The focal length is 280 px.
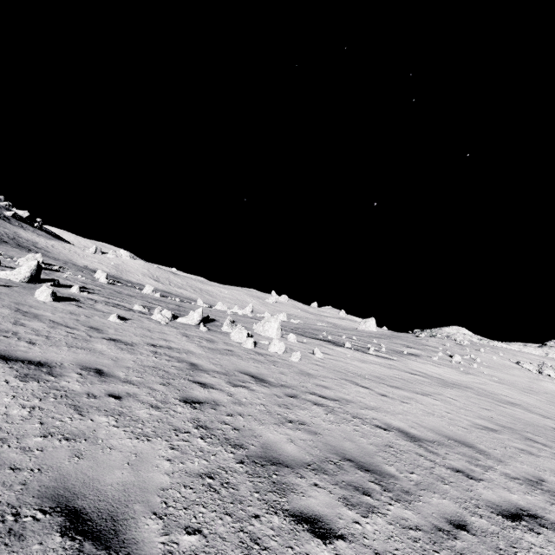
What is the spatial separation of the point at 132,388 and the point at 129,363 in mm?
1576

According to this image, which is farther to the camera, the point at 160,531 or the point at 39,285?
the point at 39,285

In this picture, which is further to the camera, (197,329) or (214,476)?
(197,329)

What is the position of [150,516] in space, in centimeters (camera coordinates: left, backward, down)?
(130, -285, 245)

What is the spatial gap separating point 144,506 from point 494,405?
15336 millimetres

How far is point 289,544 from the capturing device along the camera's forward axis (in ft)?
9.69

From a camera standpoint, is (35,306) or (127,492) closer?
(127,492)

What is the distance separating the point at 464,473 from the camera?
5559mm

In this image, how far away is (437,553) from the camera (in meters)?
3.34

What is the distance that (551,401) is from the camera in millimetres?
17516

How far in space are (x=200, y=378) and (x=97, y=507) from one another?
14.2ft

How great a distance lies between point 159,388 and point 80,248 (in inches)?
3441

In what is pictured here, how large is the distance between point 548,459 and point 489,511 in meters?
5.32

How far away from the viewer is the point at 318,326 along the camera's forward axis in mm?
29516

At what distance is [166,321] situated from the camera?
45.2 ft

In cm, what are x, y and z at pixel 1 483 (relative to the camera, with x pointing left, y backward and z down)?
(277, -278, 206)

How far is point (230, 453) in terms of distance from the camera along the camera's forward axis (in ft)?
14.0

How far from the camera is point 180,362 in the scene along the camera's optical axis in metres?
7.98

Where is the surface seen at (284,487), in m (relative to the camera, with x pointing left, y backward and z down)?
(-0.09, -3.81, 2.89)

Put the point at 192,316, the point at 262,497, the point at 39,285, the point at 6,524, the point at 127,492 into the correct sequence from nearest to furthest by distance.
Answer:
the point at 6,524
the point at 127,492
the point at 262,497
the point at 192,316
the point at 39,285

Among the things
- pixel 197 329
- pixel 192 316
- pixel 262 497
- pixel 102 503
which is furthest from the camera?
pixel 192 316

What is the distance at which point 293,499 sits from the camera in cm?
364

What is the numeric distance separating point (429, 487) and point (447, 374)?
15.3 meters
